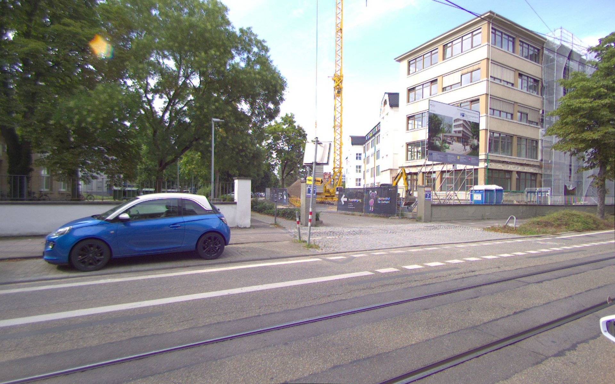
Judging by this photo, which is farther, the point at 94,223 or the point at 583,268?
the point at 583,268

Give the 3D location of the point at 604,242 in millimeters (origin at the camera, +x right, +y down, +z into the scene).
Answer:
(10199, 1589, 10925)

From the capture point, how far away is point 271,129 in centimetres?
4080

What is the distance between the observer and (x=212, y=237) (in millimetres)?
7415

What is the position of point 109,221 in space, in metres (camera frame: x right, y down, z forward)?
(-4.02, 0.53, 6.33)

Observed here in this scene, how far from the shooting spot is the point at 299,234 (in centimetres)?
1006

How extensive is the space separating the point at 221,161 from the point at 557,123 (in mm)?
23758

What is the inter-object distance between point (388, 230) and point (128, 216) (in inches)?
384

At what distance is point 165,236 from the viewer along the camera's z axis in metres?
6.84

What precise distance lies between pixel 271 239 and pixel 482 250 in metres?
6.10

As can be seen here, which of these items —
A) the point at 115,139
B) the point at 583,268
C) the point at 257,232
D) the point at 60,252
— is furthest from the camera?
the point at 115,139

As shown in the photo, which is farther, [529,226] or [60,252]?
[529,226]

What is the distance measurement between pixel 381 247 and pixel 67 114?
1518 centimetres

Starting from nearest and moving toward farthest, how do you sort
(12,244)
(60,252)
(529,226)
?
(60,252)
(12,244)
(529,226)

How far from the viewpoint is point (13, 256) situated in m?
6.90

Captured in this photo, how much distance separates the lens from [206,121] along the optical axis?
1635 centimetres

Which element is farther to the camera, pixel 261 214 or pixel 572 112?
pixel 572 112

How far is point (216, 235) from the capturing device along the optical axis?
24.2 ft

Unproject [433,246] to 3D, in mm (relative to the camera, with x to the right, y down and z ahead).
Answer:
(3734, 1512, 9543)

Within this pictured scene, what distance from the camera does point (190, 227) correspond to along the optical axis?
7.06 m

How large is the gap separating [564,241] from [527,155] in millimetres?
35926

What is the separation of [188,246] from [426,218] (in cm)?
1412

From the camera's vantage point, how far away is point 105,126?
16.0 meters
